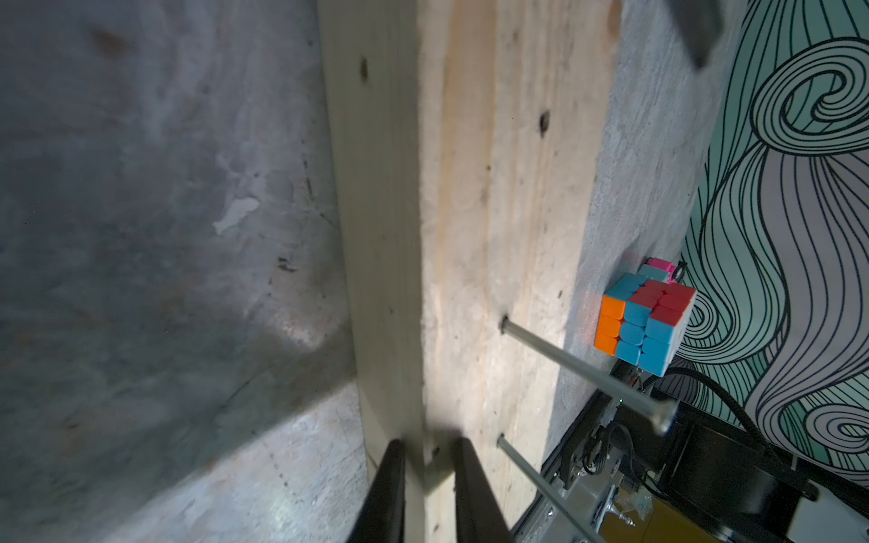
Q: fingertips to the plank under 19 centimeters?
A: yes
